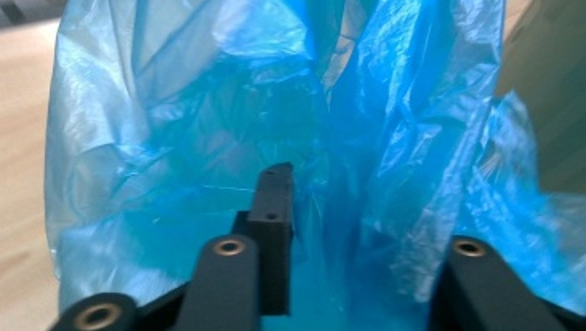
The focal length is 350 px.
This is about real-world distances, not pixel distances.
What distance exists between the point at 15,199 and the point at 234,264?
20.3 cm

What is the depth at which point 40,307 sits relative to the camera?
17.3 cm

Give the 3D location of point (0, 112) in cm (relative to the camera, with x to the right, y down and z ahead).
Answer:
(-19.6, -3.5, 23.5)

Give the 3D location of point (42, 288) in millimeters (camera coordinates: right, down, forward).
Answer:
(-130, 64, 178)

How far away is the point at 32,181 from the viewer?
0.689 feet

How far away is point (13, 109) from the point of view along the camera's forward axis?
237mm

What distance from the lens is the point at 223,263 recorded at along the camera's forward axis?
0.067 meters

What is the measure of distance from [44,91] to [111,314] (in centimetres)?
25.5

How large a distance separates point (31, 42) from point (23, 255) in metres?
0.183

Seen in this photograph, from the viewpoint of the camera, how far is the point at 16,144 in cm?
22.3

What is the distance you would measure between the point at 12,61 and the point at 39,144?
0.087 meters

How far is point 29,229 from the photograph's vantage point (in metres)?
0.194

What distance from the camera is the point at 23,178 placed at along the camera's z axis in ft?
0.690

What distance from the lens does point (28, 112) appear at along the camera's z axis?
239mm

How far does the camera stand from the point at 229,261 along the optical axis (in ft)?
0.223

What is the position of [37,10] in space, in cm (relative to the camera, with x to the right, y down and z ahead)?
(-92.9, -56.5, 127.7)
